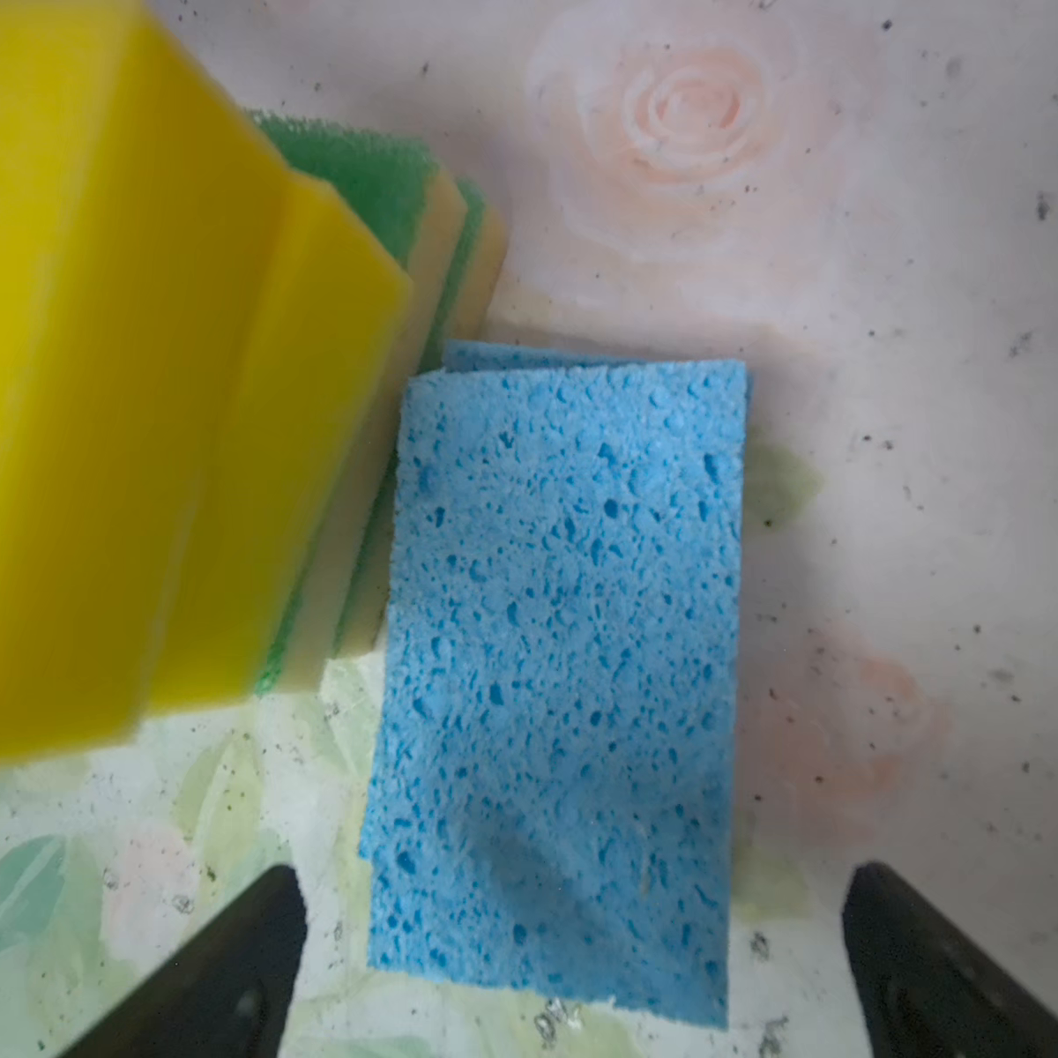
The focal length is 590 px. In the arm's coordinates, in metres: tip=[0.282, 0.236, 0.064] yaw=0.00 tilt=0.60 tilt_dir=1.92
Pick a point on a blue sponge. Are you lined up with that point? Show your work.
Blue sponge: at (547, 824)
Where the gripper would land, going straight down: (596, 844)
Offset right in the image ≈ -0.010 m
Offset up in the image ≈ 0.002 m
Image right, in the arm's axes = (cos(yaw), sin(yaw)) = (cos(0.00), sin(0.00)) = (1.000, 0.000)
Image up, in the arm's axes = (-sin(yaw), cos(yaw)) = (0.000, 1.000)
Move = offset right × image right + offset up × image up = -0.010 × (1.000, 0.000) + 0.002 × (0.000, 1.000) = (-0.010, 0.002) m
Target = tip + move = (0.282, 0.236) + (-0.010, 0.002) = (0.272, 0.238) m
Length of the move = √((-0.010)² + 0.002²) = 0.010 m
Lined up (within 0.02 m)? 0.010 < 0.02, so yes
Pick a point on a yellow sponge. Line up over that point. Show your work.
Yellow sponge: at (18, 196)
Where the gripper would land, going straight down: (596, 844)
Offset right in the image ≈ -0.051 m
Offset up in the image ≈ 0.085 m
Image right, in the arm's axes = (cos(yaw), sin(yaw)) = (cos(0.00), sin(0.00)) = (1.000, 0.000)
Image up, in the arm's axes = (-sin(yaw), cos(yaw)) = (0.000, 1.000)
Move = offset right × image right + offset up × image up = -0.051 × (1.000, 0.000) + 0.085 × (0.000, 1.000) = (-0.051, 0.085) m
Target = tip + move = (0.282, 0.236) + (-0.051, 0.085) = (0.231, 0.321) m
Length of the move = √((-0.051)² + 0.085²) = 0.099 m
Already lined up (within 0.02 m)? 0.099 ≥ 0.02, so no
